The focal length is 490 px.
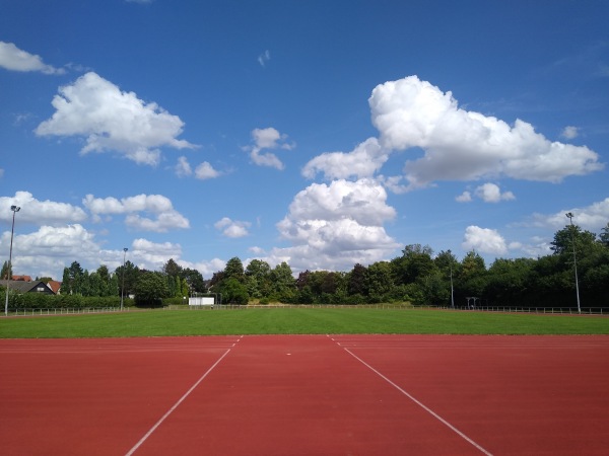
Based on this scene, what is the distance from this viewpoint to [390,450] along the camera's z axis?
24.2 feet

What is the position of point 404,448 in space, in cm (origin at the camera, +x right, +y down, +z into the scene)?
(153, 339, 747)

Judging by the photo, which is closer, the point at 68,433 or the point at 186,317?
the point at 68,433

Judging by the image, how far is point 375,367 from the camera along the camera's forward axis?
52.7ft

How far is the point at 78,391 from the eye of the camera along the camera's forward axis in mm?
12055

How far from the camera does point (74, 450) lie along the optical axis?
7445 mm

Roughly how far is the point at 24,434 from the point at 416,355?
47.6 ft

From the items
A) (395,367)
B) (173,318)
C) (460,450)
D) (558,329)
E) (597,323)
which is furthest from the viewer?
(173,318)

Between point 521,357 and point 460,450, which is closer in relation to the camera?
point 460,450

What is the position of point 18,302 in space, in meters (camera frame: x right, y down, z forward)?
(-39.70, 10.37, 67.62)

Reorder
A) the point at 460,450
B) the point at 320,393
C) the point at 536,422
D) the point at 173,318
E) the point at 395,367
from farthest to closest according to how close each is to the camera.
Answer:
the point at 173,318
the point at 395,367
the point at 320,393
the point at 536,422
the point at 460,450

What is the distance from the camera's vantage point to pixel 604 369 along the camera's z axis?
15594 mm

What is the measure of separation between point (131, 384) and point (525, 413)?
961cm

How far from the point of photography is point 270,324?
39.2m

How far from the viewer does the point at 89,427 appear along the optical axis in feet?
28.7

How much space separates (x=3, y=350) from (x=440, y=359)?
18968 mm

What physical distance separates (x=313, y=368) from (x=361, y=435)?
791 cm

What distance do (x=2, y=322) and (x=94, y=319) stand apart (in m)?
8.59

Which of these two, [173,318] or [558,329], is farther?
[173,318]

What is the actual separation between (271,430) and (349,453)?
180cm

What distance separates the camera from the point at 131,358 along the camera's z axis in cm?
1875

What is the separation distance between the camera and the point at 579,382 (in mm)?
13125

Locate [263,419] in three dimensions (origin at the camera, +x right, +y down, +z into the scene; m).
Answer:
(-0.78, 3.65, 9.28)
